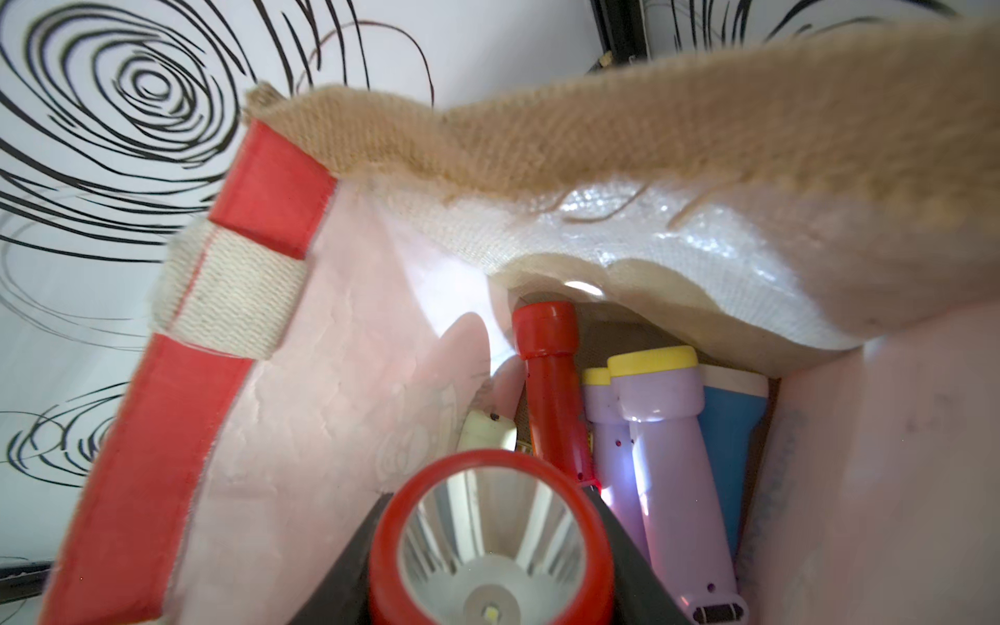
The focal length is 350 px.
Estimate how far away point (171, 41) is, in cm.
23.0
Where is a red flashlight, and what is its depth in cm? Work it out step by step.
Location: (547, 335)
Edges: (527, 398), (580, 391)
Size in the image = √((580 − 527)² + (398 − 391)²) = 53 px
Actual size ≈ 3.5 cm
Distance from the camera = focal length × actual size / size in the image = 350 × 3.5 / 53 = 23.1 cm
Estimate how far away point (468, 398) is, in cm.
24.7
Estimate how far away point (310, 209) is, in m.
0.12
